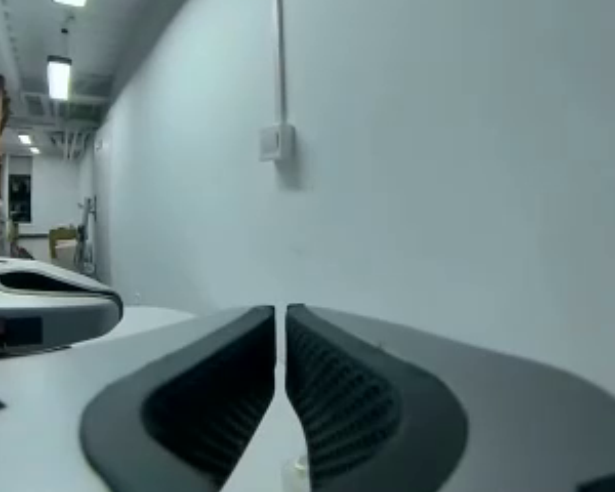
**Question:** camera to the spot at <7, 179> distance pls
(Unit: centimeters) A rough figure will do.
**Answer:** Approx. 315 cm.

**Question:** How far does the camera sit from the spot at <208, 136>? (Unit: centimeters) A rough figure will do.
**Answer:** Approx. 99 cm.

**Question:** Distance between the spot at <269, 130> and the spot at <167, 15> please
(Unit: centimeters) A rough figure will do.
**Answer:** Approx. 127 cm.

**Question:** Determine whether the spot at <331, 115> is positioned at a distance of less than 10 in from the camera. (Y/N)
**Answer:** N.

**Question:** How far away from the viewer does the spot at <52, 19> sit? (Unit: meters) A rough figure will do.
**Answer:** Approx. 1.41 m.

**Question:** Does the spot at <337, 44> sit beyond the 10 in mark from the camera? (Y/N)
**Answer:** Y.

